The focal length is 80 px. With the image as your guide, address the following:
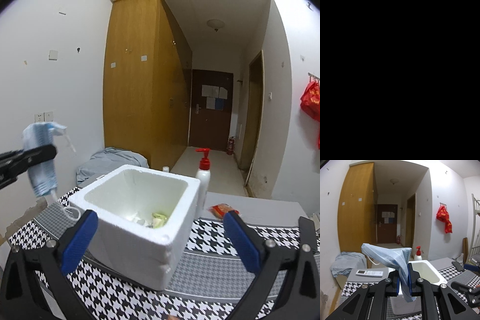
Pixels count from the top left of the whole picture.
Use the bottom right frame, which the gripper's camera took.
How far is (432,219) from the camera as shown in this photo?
53.73 inches

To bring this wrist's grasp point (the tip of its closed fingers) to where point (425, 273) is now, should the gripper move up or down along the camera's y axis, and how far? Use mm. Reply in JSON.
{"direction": "down", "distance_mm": 101}

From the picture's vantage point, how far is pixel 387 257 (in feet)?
0.298

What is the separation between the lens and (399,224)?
3919 millimetres

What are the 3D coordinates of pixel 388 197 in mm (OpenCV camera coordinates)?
(-598, -2228, 3479)

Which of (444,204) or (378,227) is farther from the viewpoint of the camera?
(378,227)

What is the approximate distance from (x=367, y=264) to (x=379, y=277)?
45.50 inches

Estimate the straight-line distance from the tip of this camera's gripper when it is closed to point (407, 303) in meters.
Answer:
0.143

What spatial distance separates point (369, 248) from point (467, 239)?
278.2cm

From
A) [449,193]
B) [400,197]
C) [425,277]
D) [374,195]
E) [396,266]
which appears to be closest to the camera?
[396,266]

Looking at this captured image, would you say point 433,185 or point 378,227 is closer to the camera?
point 433,185

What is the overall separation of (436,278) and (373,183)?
2347 mm

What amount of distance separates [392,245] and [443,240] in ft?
8.214

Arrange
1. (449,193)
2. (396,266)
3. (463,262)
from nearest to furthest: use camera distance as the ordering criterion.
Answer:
(396,266), (449,193), (463,262)

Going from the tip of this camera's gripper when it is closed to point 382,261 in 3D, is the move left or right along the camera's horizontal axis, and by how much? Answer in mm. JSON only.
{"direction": "left", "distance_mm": 28}

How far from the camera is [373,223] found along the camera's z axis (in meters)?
2.624

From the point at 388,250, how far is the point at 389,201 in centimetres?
401.6

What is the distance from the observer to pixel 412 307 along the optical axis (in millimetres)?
174

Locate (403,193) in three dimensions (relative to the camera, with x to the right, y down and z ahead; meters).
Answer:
(0.138, -2.310, 3.250)

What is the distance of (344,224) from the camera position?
1120mm

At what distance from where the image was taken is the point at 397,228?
3.941 meters

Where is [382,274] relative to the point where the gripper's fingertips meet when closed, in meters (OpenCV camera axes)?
(-0.121, 0.173, 0.316)

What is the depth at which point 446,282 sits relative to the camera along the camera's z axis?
17.5 cm

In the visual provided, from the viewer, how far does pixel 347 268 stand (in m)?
0.825

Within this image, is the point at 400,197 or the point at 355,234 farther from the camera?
the point at 400,197

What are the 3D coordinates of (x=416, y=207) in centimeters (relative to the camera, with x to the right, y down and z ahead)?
(46.2, -94.8, 201.5)

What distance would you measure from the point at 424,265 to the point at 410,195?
2.772 meters
